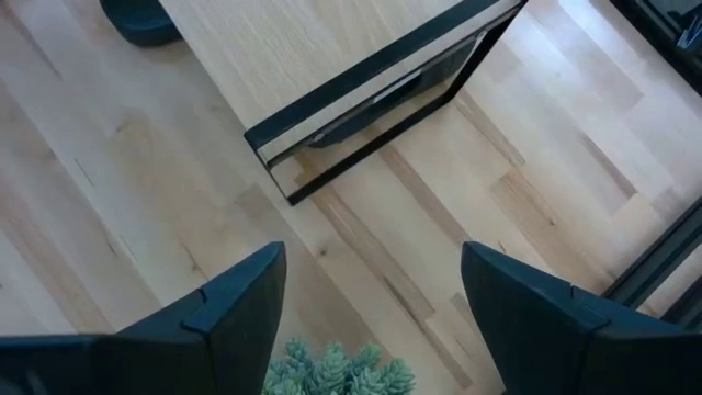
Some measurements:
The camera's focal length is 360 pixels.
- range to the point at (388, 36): 0.221 metres
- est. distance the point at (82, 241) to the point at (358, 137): 0.278 metres
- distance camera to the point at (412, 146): 0.366 metres
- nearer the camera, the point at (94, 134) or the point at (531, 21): the point at (94, 134)
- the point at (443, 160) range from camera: 0.366 metres
